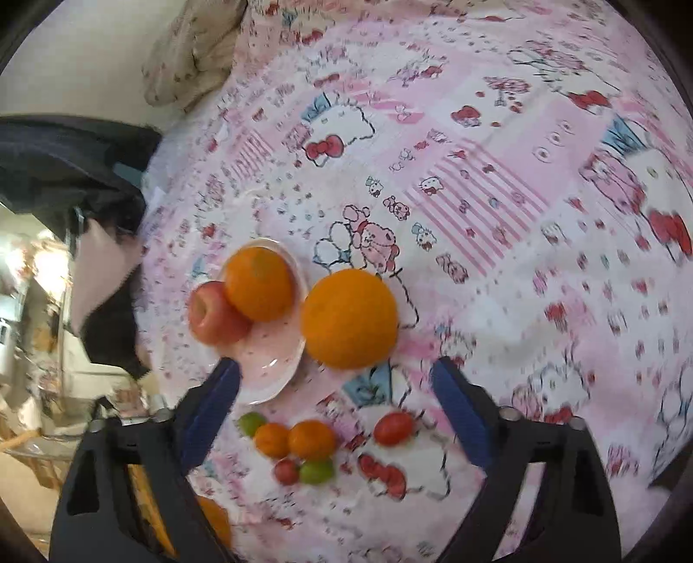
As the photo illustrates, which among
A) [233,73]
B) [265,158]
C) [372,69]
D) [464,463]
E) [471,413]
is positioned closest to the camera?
[471,413]

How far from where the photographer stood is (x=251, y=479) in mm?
287

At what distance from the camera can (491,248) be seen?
0.582ft

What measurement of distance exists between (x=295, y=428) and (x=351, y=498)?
0.318 feet

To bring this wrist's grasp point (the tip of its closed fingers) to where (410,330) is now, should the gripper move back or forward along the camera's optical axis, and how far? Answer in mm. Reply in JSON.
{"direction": "forward", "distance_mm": 85}

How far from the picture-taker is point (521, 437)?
0.054 meters

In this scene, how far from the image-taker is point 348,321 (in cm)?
19.1

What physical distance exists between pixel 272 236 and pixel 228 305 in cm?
10.6

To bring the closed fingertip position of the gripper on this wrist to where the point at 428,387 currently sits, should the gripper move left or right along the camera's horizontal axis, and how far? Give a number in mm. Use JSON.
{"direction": "right", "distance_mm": 72}

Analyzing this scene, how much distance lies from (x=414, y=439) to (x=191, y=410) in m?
0.189

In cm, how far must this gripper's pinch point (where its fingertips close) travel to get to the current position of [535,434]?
9.6

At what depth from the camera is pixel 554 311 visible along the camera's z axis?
0.140 m

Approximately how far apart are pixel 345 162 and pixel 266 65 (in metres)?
0.479

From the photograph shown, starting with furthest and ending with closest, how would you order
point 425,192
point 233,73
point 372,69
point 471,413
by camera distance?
point 233,73 > point 372,69 > point 425,192 > point 471,413

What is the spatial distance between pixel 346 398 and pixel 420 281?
0.128 m

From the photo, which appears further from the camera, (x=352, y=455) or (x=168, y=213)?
(x=168, y=213)

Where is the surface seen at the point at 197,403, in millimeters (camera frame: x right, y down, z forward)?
(-47, 39, 76)

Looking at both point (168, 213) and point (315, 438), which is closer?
point (315, 438)

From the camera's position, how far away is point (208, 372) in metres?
0.365

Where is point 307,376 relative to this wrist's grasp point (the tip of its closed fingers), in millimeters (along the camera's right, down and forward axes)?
(-31, 57, 140)

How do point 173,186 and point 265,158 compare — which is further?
point 173,186

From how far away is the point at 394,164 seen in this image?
0.236m

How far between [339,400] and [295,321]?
0.327ft

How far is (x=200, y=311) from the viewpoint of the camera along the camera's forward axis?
0.968 feet

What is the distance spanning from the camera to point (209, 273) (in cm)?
40.4

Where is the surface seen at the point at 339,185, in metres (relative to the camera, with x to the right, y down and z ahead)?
(0.004, -0.112, 0.275)

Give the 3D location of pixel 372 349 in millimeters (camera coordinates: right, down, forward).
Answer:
(28, 47, 197)
